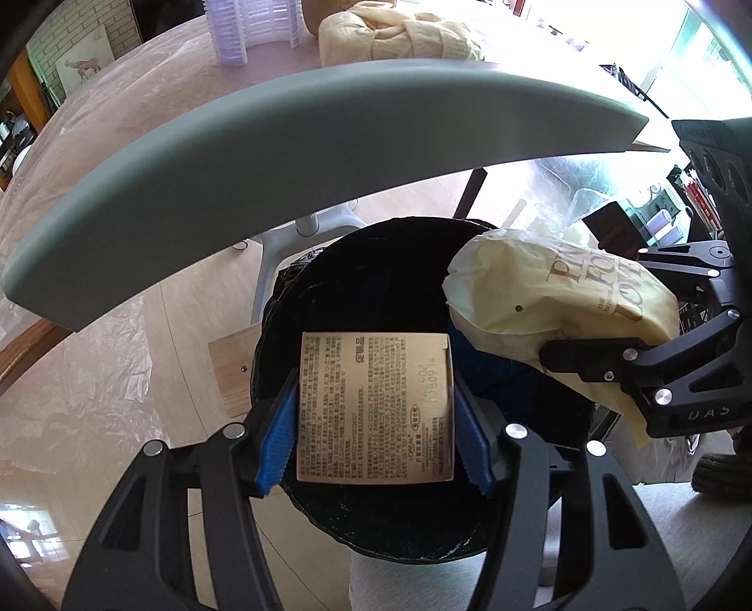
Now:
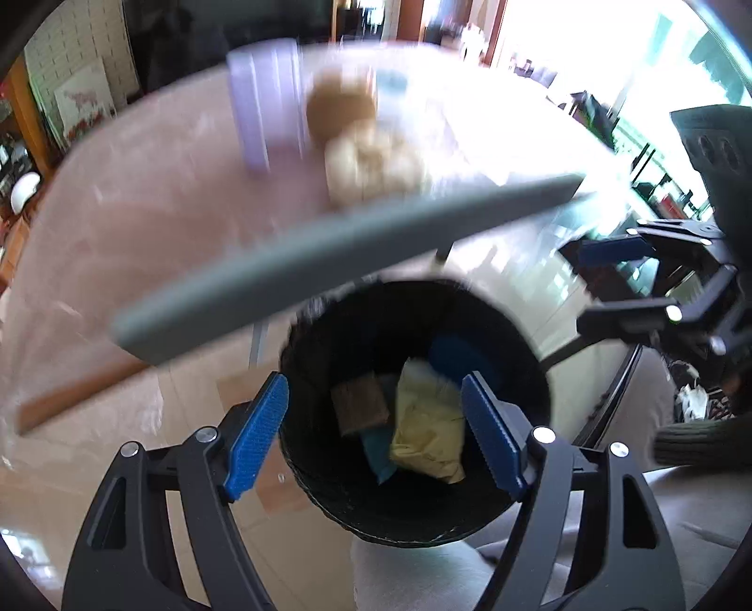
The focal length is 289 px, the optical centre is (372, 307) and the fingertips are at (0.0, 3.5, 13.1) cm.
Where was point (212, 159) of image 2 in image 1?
[186, 70]
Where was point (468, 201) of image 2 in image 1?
[533, 83]
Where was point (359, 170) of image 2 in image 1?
[366, 31]
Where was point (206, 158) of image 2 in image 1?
[180, 71]
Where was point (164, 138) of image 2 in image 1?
[142, 68]
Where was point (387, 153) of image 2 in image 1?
[411, 20]
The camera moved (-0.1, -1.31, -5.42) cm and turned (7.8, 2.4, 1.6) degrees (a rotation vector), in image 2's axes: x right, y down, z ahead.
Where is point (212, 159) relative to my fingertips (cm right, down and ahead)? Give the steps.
In image 1: (186, 70)
Lens distortion: too large to triangulate
Estimated depth ≈ 15.4 cm
Right of the camera ≈ -10.8 cm
Down from the camera ≈ -10.0 cm
From the fingertips = (right, down, depth) - fingertips = (-10.8, -10.0, 15.4) - (0.0, 3.5, 13.1) = (-10.8, -13.5, 2.3) cm
Between the fingers? no
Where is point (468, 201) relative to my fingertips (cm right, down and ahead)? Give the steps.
In image 1: (533, 83)
Lens distortion: too large to triangulate
Estimated depth ≈ 12.0 cm
Right of the camera ≈ 4.4 cm
Down from the camera ≈ -4.8 cm
From the fingertips = (right, down, depth) - fingertips = (4.4, -4.8, 12.0) - (0.0, 3.5, 13.1) = (4.4, -8.3, -1.1) cm
Between the fingers? no
